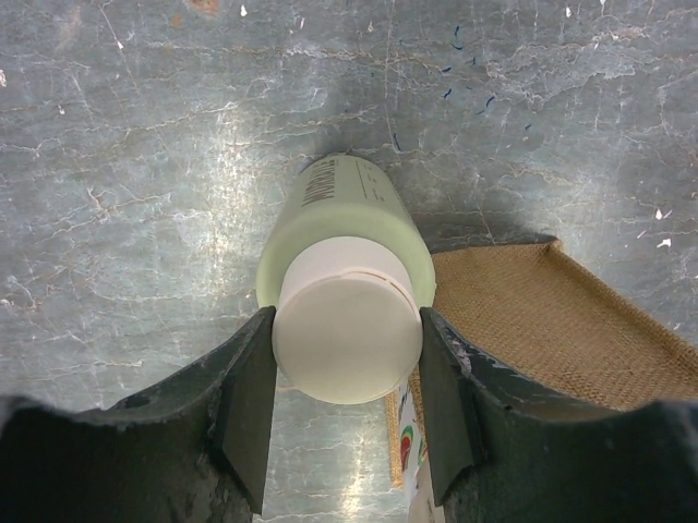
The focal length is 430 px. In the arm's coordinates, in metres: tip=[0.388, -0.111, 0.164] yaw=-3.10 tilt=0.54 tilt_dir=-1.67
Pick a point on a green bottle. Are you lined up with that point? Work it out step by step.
Green bottle: at (349, 218)
Where the gripper would land: (348, 315)
Offset right in the image ≈ 0.002 m
Offset up in the image ≈ 0.030 m
Image right, in the arm's axes = (cos(yaw), sin(yaw)) = (cos(-3.10), sin(-3.10)) = (-0.999, -0.042)
Image up, in the arm's axes = (-sin(yaw), cos(yaw)) = (0.042, -0.999)
Move = offset right × image right + offset up × image up = 0.002 × (-0.999, -0.042) + 0.030 × (0.042, -0.999) = (-0.001, -0.030) m
New position = tip + move = (0.388, -0.111) + (-0.001, -0.030) = (0.387, -0.141) m
Length of the move = √((-0.001)² + (-0.030)²) = 0.030 m
Lined up (within 0.02 m)? 0.030 ≥ 0.02, so no
